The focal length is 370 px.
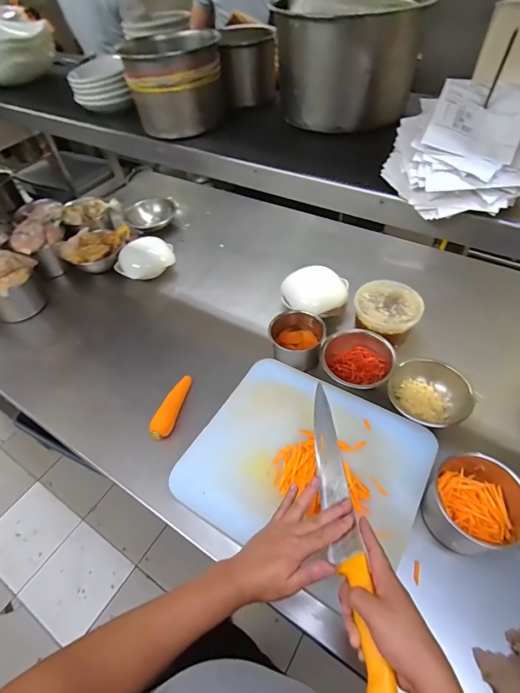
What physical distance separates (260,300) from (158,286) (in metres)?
0.323

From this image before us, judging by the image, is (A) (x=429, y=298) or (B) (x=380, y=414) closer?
(B) (x=380, y=414)

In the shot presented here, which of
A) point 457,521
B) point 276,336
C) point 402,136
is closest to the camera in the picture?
point 402,136

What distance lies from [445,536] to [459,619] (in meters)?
0.115

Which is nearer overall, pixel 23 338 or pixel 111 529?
pixel 23 338

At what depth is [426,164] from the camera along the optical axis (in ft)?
1.129

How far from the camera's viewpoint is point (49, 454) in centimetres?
176.4

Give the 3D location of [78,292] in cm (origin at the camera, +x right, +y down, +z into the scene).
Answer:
(-56.0, -16.6, 113.7)

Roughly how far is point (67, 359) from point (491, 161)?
1.014 m

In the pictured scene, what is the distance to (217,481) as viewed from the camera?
0.658 m

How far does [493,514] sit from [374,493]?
17.9 cm

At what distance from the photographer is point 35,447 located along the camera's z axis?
179.6 centimetres

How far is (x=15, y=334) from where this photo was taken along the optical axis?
108.4 centimetres

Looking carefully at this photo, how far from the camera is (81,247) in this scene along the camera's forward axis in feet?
3.581

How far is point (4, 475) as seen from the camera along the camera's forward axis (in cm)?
172.8

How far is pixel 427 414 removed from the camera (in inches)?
28.47

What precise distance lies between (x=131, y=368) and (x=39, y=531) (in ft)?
3.526

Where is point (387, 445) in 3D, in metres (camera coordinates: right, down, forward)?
(0.232, 0.181, 0.671)

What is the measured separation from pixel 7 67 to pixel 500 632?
4.276ft

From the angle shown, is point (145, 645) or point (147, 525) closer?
point (145, 645)

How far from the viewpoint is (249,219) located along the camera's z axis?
4.180 ft

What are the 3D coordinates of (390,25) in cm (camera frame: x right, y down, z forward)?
(14.7, -36.4, 41.7)

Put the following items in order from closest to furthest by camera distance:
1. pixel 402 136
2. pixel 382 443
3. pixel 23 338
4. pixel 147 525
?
pixel 402 136, pixel 382 443, pixel 23 338, pixel 147 525
